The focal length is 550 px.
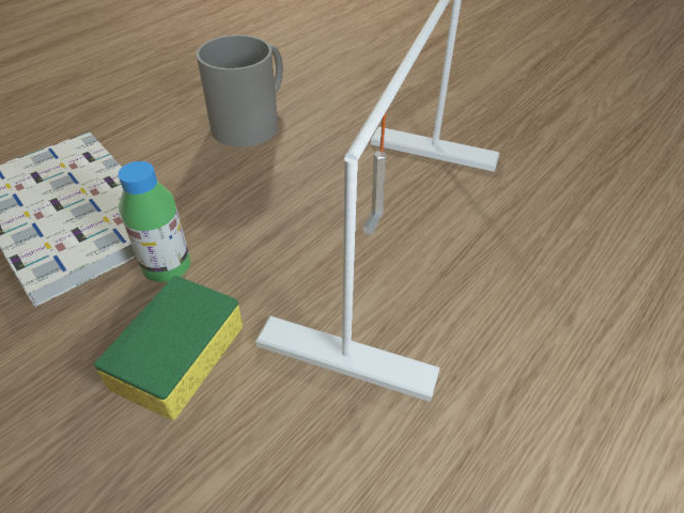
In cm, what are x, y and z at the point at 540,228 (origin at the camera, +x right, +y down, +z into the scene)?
(22.0, -3.1, 60.6)

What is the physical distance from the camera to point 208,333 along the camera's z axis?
0.46m

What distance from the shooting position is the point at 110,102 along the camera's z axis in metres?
0.78

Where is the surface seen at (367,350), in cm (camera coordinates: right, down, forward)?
(2.2, 8.2, 47.9)

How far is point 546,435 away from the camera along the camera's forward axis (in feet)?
1.44

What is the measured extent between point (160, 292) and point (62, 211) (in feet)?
0.62

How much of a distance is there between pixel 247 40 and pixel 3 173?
32.7 cm

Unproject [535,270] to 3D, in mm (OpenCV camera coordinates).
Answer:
(199, 15, 561)

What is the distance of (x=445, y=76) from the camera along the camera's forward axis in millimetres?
621

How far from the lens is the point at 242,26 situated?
952mm

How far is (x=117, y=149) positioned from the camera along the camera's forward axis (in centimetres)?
70.0

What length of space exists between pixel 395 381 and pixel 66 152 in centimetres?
48.5

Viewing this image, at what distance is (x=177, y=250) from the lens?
53.1 cm

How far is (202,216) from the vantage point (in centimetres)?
61.4

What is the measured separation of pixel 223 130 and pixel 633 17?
0.79m

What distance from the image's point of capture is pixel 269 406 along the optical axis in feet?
1.49

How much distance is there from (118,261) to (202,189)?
136mm
